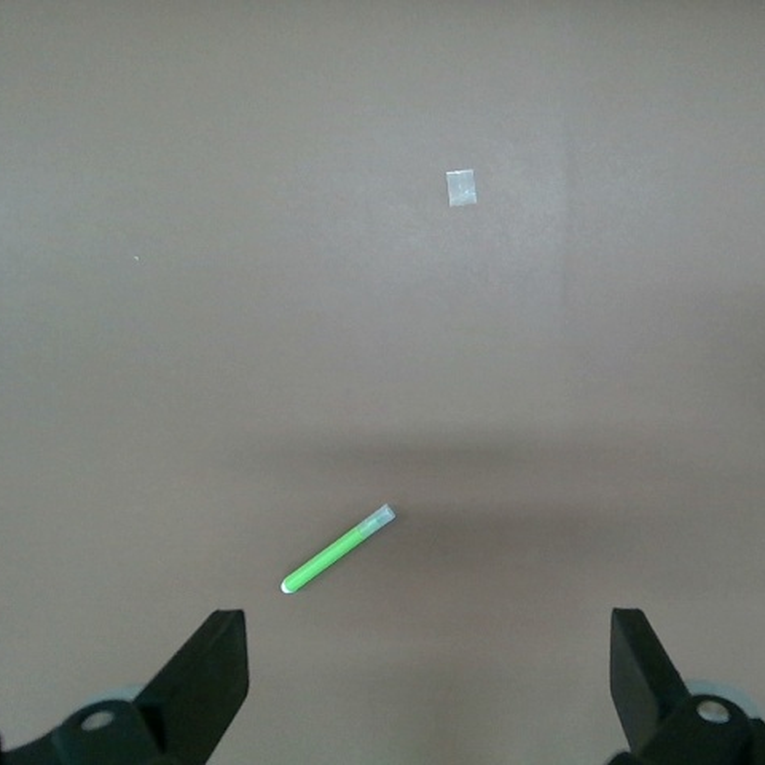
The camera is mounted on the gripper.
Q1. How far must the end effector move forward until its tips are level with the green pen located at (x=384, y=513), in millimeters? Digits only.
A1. 415

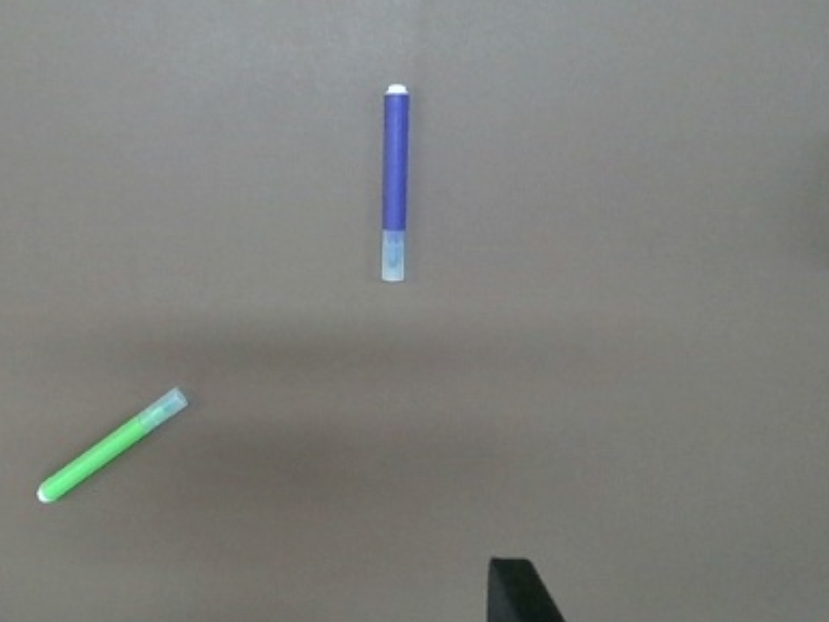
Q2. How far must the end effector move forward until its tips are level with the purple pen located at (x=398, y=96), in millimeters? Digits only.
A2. 411

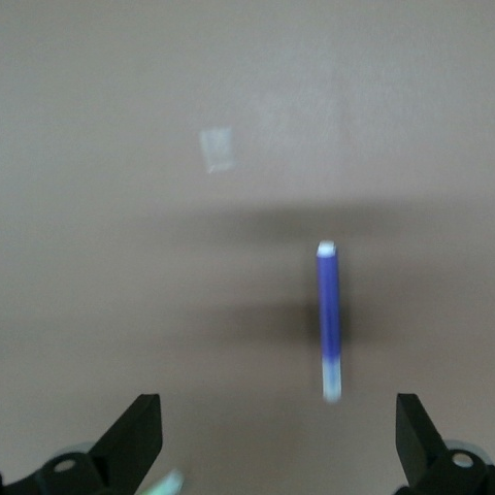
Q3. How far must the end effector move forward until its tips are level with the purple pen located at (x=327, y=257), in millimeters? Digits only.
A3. 160

